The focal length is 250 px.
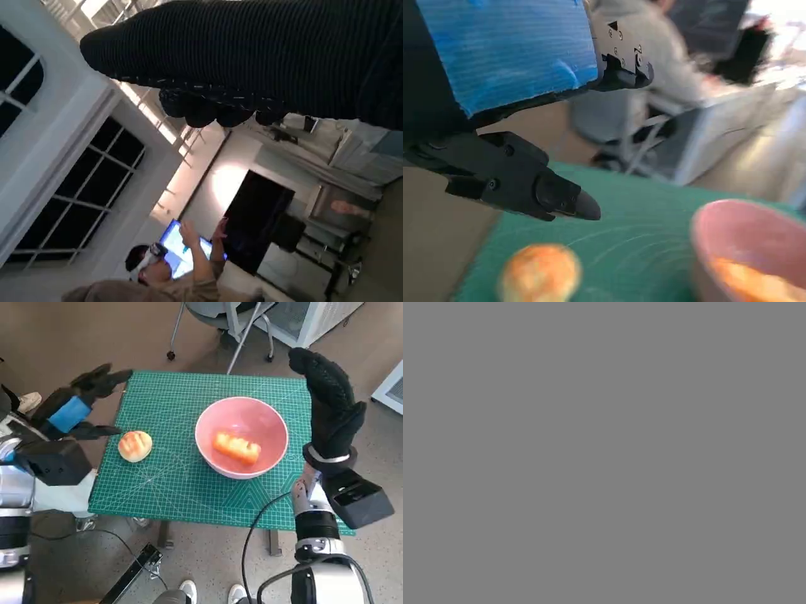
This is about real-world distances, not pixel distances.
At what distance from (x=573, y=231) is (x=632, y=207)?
11.5 cm

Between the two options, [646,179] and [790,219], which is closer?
[790,219]

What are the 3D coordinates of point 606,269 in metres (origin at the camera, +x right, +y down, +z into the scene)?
(0.004, 0.146, 0.306)

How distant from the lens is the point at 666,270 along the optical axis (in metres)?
0.32

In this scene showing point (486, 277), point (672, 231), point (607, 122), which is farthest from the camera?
point (607, 122)

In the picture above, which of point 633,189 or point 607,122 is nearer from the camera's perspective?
point 633,189

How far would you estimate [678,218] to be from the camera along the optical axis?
0.42m

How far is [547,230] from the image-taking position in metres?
0.34

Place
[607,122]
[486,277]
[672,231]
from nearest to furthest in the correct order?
[486,277]
[672,231]
[607,122]

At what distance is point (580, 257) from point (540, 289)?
0.315 feet

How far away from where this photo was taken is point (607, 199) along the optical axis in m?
0.42

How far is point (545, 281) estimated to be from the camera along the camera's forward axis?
228 millimetres

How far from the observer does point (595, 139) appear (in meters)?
1.04

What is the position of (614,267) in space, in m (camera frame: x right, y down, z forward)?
(0.014, 0.145, 0.312)

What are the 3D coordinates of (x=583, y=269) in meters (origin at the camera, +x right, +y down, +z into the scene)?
(-0.025, 0.143, 0.300)

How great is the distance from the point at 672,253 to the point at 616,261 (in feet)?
0.28

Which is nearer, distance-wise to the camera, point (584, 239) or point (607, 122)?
point (584, 239)

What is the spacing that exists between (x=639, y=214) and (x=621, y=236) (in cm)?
6.2

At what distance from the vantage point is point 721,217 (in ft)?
1.07

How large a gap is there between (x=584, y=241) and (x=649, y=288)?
0.10m

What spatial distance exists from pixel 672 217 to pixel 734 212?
0.358 ft

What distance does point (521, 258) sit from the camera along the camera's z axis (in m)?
0.24

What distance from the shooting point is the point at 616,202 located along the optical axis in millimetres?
416
